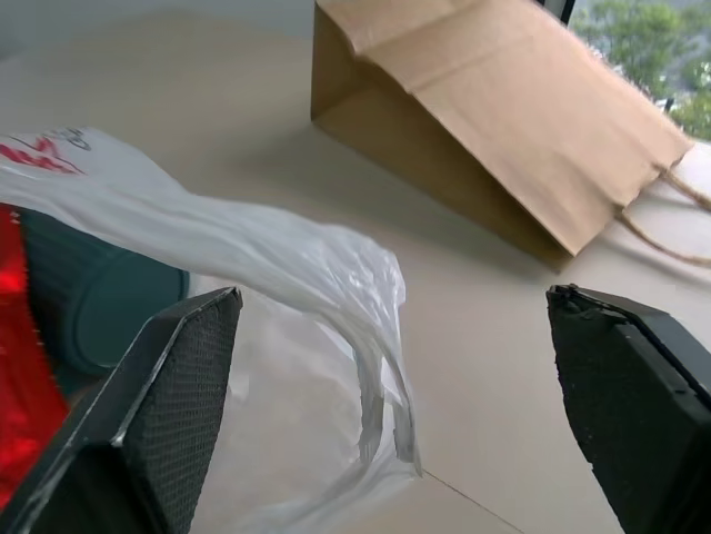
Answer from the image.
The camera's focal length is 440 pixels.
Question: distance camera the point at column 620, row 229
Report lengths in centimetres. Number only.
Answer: 28.8

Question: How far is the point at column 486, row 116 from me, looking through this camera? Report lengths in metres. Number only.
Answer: 0.290

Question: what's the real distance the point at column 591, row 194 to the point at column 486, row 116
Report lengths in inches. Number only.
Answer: 3.3

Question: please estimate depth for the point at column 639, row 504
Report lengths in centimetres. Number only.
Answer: 6.7

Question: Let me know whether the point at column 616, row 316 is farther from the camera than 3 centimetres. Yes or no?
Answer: Yes

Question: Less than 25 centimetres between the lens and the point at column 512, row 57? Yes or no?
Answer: No

